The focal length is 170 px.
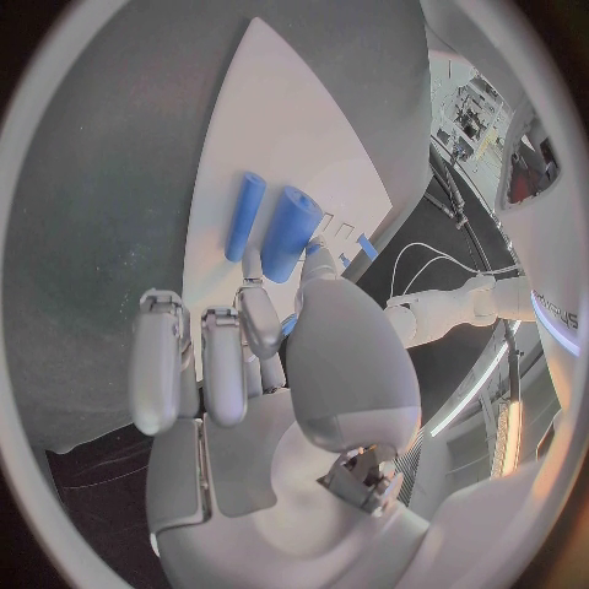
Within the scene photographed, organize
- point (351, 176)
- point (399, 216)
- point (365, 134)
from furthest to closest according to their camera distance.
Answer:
point (399, 216) → point (351, 176) → point (365, 134)

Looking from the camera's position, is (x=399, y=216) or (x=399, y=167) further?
(x=399, y=216)

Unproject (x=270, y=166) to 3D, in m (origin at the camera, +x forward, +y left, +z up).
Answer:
(0.095, 0.012, 0.066)

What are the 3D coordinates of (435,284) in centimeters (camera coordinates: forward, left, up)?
(55.4, -63.8, 3.2)

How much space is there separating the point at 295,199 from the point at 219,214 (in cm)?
5.1

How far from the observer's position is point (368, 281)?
0.728 m

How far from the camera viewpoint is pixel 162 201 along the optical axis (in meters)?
0.070

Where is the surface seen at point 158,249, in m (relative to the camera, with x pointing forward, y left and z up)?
(0.086, 0.084, 0.023)

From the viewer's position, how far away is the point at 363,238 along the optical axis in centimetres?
27.7

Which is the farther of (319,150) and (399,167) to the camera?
(399,167)

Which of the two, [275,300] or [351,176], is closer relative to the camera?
[351,176]

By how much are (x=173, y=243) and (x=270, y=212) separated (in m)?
0.074

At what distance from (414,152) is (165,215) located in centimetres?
36.3

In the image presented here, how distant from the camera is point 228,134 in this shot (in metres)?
0.066

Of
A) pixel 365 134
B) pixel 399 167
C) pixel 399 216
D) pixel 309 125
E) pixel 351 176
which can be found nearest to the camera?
pixel 309 125

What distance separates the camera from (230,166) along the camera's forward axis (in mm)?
80

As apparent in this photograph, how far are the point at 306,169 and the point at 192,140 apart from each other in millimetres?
84

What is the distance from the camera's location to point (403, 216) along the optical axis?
0.491 m

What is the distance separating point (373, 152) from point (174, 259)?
213 millimetres

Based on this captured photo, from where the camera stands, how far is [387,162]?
0.584ft

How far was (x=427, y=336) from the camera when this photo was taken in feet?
1.074

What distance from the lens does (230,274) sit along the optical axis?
5.75 inches

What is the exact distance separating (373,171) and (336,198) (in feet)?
0.226
